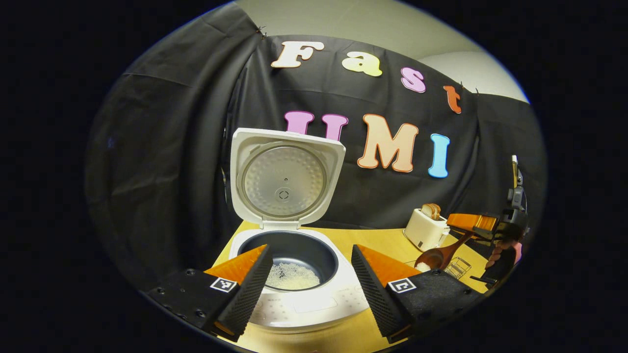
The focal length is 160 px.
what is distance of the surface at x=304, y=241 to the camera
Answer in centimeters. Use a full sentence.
The estimated depth of the surface at x=304, y=241 from the camera is 34.3 centimeters.
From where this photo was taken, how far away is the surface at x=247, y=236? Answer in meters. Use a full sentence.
From where the picture was taken, the surface at x=247, y=236 is about 0.292 meters away.
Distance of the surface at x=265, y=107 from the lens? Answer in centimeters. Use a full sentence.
The surface at x=265, y=107 appears at a camera distance of 66.8 centimeters.
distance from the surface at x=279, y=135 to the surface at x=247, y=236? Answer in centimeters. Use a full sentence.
A straight line from the surface at x=279, y=135 to the surface at x=247, y=236 would be 24.2 centimeters long.
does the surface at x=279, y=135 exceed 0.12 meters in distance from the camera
yes
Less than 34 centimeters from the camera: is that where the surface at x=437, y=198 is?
no
